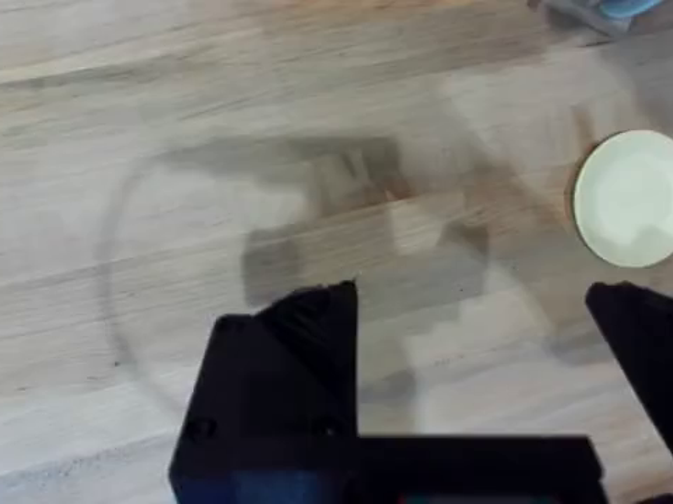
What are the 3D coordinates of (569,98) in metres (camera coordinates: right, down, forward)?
(0.191, -0.126, 0.411)

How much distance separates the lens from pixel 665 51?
416 millimetres

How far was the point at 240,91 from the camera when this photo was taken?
0.384m

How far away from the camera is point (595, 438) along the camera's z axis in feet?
1.460

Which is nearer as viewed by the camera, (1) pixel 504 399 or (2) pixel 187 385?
(2) pixel 187 385

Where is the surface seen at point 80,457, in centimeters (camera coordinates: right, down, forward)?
(-19.5, 15.7, 39.7)

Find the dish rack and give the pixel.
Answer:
(600, 13)

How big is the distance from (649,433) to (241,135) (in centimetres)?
44.1

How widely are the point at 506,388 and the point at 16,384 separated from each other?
38.5cm

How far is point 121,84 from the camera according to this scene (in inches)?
14.74

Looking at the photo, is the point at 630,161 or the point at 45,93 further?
the point at 630,161

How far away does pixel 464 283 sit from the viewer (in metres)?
0.417

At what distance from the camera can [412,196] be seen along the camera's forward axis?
40.5 cm

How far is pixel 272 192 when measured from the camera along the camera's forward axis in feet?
1.289

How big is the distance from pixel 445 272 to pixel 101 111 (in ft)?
0.936

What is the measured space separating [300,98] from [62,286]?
0.224 metres

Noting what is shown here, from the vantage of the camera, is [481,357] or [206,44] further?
[481,357]

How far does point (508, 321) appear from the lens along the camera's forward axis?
42.4 centimetres
